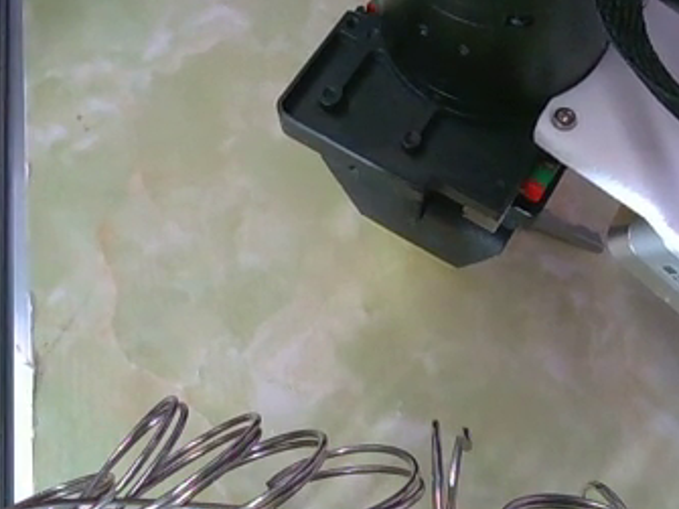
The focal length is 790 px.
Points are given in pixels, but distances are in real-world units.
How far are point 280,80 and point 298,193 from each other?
0.053 meters

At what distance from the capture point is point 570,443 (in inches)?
10.06

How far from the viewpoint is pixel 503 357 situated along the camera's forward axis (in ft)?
0.881

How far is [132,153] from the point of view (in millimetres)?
299

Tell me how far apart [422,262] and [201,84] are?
113mm

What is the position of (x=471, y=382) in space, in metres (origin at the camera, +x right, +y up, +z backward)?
(0.045, -0.043, -0.264)

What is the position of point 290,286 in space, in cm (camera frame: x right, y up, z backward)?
(-1.6, -1.1, -27.7)

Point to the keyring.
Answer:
(225, 487)

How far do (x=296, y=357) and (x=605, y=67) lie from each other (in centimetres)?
13.8

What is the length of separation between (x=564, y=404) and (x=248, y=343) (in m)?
0.108

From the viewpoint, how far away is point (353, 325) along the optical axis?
0.891 ft

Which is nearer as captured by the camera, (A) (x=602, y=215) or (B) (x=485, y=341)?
(B) (x=485, y=341)

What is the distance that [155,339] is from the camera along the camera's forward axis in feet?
0.873

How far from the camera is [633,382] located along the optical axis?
0.267 metres

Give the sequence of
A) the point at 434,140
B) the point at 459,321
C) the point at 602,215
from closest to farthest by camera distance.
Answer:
the point at 434,140 → the point at 459,321 → the point at 602,215

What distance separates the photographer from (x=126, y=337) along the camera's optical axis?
0.266 m

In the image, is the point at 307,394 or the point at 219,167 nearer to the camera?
the point at 307,394

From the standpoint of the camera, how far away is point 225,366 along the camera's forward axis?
26.3cm
